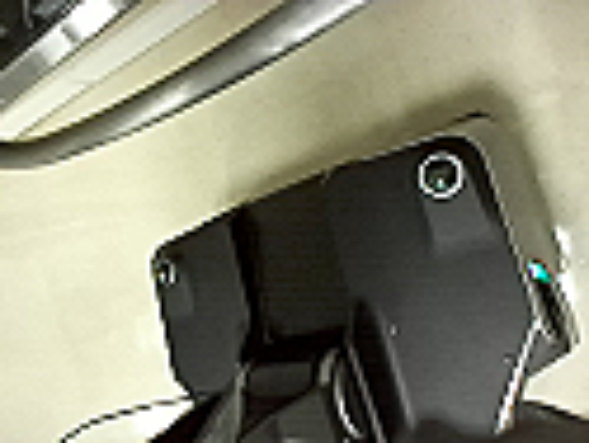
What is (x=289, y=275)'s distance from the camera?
70.8cm

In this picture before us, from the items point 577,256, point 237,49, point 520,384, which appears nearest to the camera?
point 237,49

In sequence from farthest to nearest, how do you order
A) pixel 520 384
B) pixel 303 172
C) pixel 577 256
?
pixel 303 172 > pixel 577 256 > pixel 520 384

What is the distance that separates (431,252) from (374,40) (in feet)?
1.593

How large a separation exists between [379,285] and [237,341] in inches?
11.19

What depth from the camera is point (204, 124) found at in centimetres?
107.7

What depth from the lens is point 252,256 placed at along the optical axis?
746mm

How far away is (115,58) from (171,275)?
59.5 centimetres

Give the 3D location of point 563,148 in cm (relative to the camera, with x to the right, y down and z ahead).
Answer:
(44.3, -12.1, 68.6)

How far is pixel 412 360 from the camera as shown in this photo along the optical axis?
1.816 ft

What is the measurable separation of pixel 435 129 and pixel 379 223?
12.43 inches

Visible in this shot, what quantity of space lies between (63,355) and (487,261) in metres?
1.625

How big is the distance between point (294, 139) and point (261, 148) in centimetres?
9.4

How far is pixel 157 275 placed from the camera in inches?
32.43

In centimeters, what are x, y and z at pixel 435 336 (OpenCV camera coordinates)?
(18.0, 14.7, 53.6)

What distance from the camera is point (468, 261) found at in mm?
511

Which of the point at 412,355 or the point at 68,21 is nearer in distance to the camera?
the point at 68,21

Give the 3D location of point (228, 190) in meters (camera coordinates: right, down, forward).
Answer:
(-0.164, -0.077, 1.072)

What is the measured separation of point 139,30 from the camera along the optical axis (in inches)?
37.09

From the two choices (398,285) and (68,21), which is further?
(398,285)

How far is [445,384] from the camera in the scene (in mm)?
532

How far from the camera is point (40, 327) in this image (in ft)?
5.499

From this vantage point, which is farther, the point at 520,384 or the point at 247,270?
the point at 247,270
